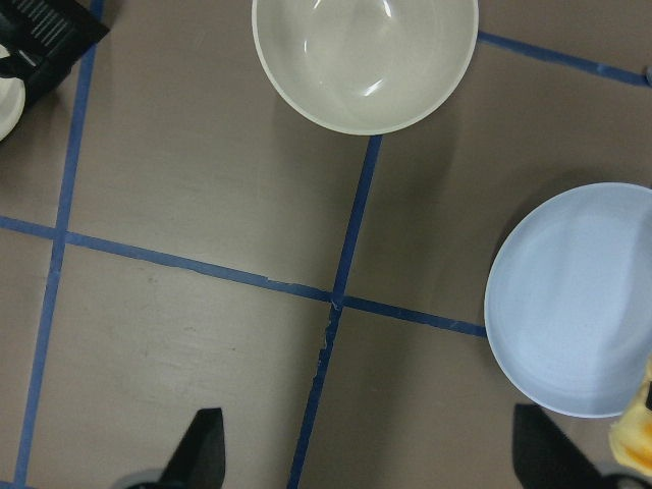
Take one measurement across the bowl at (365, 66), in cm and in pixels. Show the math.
Physical size ≈ 13.8 cm
Edges: (263, 67), (466, 67)
Apparent size = 466 - 263 = 203 px
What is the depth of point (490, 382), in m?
0.425
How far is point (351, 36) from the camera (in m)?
0.372
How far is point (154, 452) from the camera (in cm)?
42.4
